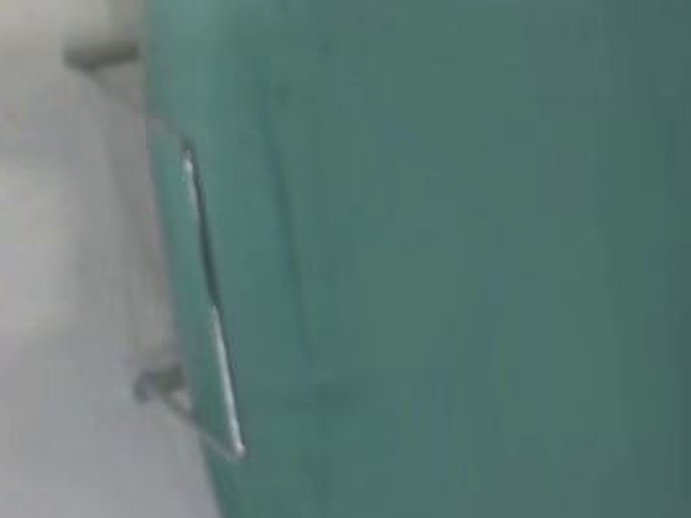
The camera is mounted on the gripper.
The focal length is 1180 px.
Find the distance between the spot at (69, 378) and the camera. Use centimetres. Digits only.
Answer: 32.2
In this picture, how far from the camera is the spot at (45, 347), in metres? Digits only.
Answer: 0.318
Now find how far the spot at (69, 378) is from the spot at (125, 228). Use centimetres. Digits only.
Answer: 4.3
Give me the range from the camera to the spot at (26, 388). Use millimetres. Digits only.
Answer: 318
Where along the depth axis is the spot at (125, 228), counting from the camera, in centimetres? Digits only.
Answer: 32.1
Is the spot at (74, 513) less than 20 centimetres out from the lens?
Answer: no
